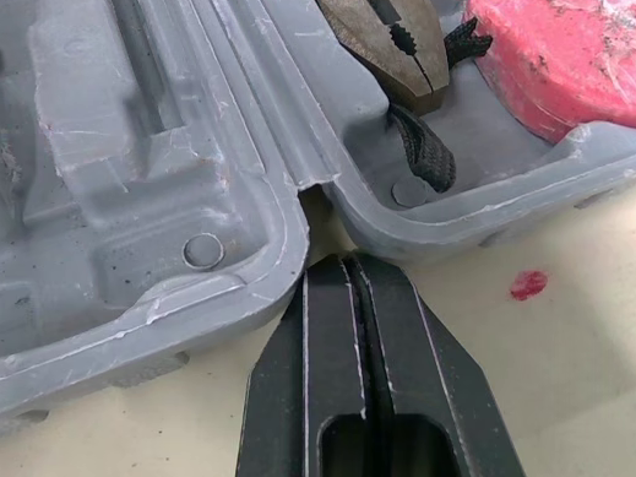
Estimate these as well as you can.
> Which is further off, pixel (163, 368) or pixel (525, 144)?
pixel (525, 144)
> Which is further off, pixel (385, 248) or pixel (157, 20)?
pixel (157, 20)
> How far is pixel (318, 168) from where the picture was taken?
93 mm
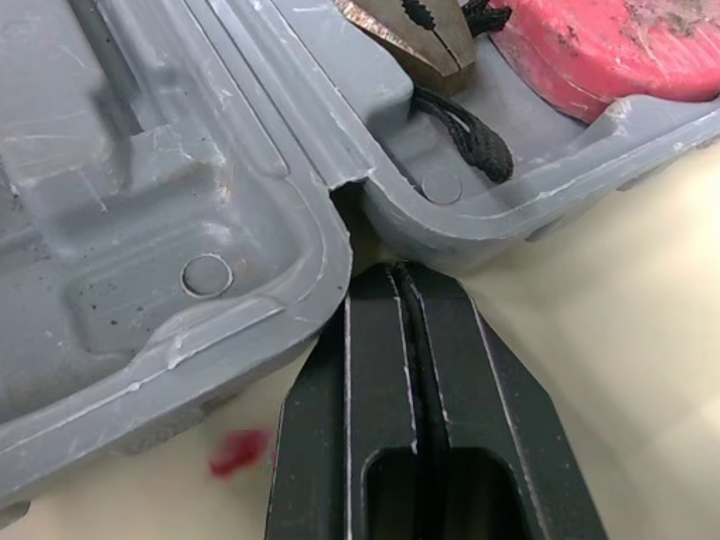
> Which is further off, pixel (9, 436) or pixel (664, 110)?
pixel (664, 110)
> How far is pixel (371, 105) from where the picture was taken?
97 mm
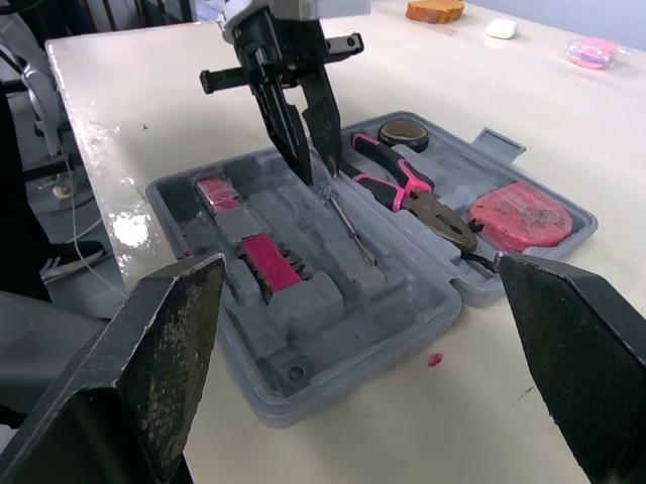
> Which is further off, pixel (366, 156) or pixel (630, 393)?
pixel (366, 156)
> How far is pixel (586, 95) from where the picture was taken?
490 mm
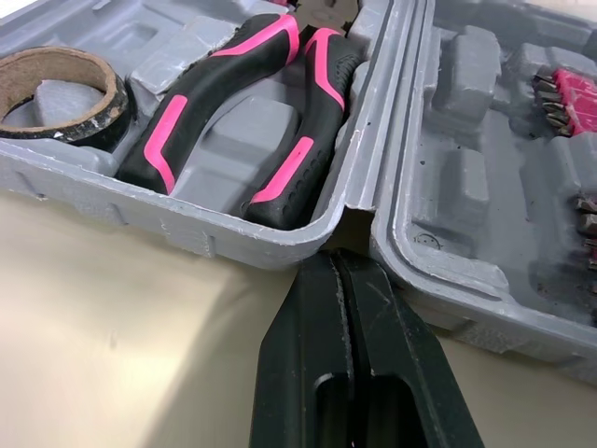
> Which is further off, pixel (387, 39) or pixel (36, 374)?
pixel (387, 39)
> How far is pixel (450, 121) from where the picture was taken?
139 mm
